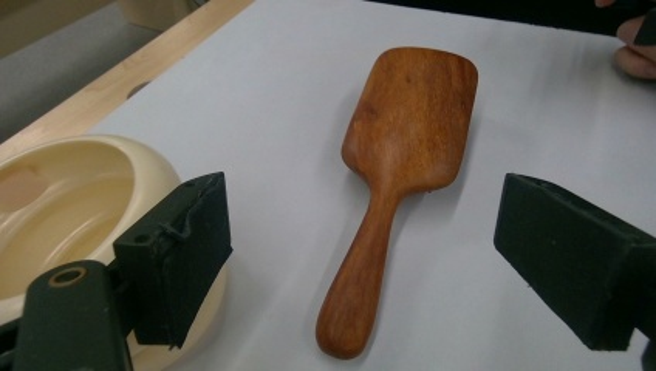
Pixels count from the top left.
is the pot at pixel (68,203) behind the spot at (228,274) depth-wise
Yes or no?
no

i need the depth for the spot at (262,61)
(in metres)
0.373 metres

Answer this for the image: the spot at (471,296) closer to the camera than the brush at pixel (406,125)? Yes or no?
yes

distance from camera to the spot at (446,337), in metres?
0.191 metres

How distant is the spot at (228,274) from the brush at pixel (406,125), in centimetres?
15.8 centimetres

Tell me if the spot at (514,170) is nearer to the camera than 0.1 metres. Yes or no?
no

